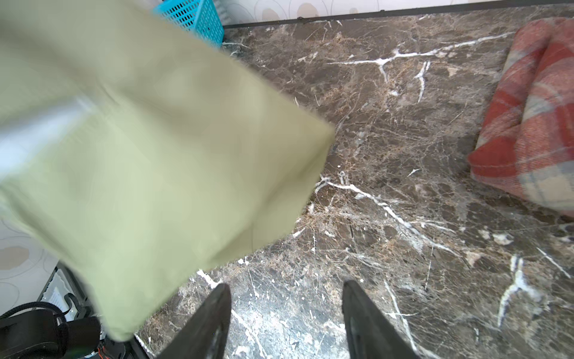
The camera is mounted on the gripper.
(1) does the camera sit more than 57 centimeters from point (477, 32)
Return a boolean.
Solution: False
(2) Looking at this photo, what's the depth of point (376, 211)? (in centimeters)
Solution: Approx. 28.1 centimeters
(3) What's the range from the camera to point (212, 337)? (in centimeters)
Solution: Approx. 7.3 centimeters
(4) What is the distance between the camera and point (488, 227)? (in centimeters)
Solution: Approx. 22.9 centimeters
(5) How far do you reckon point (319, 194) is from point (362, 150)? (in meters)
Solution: Approx. 0.092 meters
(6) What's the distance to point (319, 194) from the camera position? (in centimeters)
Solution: Approx. 32.2 centimeters
